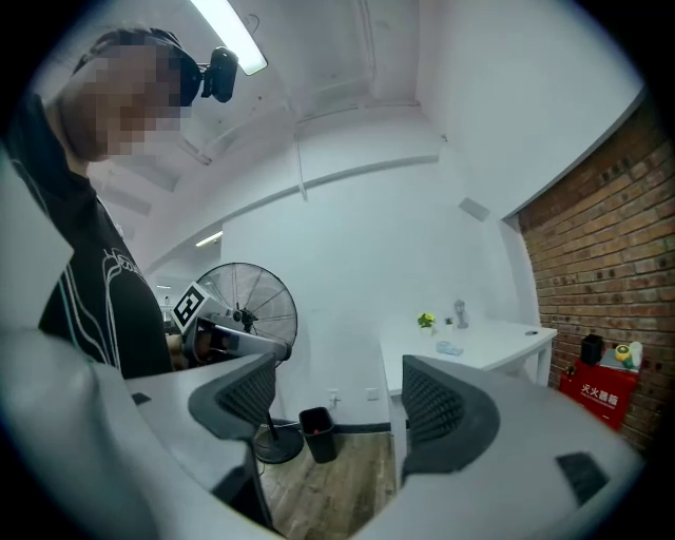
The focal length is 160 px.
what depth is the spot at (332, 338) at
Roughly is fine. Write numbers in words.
one hundred seven centimetres
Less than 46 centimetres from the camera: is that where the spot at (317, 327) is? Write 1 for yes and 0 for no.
0
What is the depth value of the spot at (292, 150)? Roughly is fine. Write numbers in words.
one hundred thirty-four centimetres
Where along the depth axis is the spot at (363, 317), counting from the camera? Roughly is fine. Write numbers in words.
one hundred five centimetres
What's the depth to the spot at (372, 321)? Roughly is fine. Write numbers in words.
one hundred four centimetres
